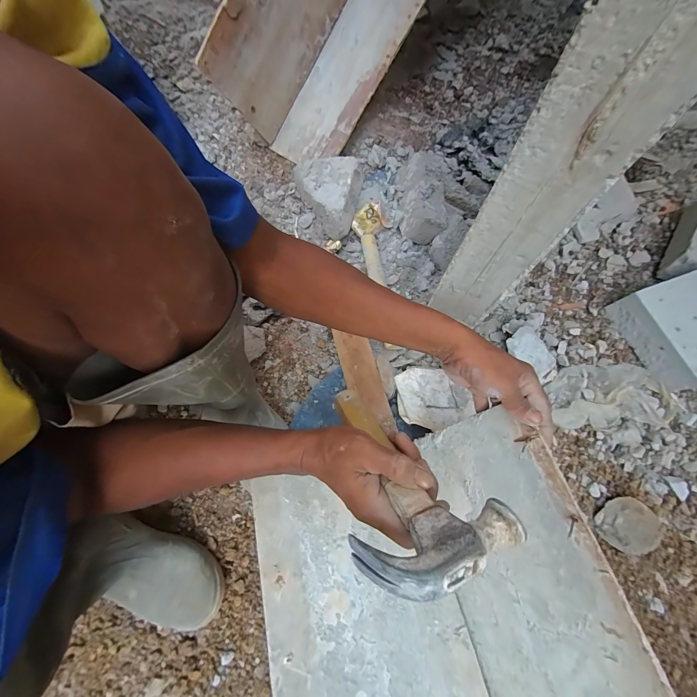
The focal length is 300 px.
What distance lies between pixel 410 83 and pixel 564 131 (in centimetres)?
90.4

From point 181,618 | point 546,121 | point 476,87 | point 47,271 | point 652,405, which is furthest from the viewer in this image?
point 476,87

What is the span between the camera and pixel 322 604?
0.363m

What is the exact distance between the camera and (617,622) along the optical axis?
10.77 inches

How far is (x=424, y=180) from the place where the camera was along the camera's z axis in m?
0.678

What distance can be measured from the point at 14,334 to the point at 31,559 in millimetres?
172

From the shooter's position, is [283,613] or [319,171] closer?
[283,613]

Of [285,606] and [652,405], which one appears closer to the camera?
[285,606]

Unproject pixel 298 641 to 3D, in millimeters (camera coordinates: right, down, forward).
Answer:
(-56, 331, 341)

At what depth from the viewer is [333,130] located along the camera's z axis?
0.748 metres

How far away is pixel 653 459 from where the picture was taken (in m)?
0.552

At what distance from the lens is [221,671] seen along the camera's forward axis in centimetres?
42.7

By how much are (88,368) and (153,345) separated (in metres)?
0.092

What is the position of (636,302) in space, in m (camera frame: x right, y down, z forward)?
(0.558, -0.090, 0.583)

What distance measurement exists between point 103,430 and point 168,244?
257 millimetres

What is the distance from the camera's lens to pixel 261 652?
43.2 centimetres

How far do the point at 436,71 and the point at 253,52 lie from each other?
565 mm

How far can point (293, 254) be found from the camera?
32.8 cm

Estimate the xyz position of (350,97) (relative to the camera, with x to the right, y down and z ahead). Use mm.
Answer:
(4, -601, 724)

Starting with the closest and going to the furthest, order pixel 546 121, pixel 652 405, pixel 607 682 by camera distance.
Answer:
pixel 546 121 → pixel 607 682 → pixel 652 405

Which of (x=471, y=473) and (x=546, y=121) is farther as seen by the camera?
(x=471, y=473)

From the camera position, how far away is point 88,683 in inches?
16.64

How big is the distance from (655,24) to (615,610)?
0.437 meters
